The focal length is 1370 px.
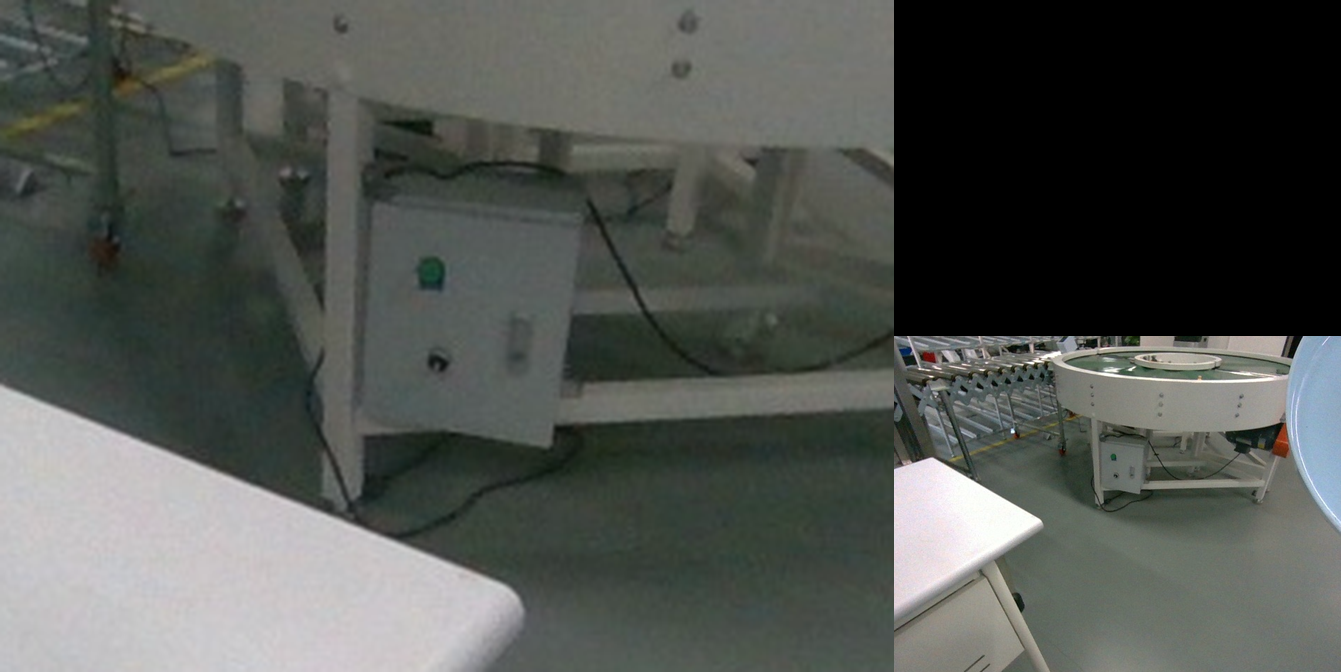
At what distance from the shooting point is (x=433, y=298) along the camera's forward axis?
172.0 cm

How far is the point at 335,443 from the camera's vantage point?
1853mm

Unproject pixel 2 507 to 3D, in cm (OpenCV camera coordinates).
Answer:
(-19.0, 7.3, 56.4)

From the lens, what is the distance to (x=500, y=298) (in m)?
1.710

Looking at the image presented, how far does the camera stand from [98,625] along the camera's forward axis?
0.497 metres

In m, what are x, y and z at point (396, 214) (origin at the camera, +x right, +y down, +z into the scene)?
(-0.065, -0.147, 1.675)

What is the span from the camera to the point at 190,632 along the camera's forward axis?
0.495m

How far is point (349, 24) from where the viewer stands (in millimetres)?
1582

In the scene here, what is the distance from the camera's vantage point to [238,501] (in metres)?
0.573

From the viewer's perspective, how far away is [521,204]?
5.488 ft

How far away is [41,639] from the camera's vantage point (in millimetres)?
489

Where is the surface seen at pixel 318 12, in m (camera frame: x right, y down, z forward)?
(-0.151, -0.375, 1.598)

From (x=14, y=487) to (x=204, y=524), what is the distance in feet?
0.294
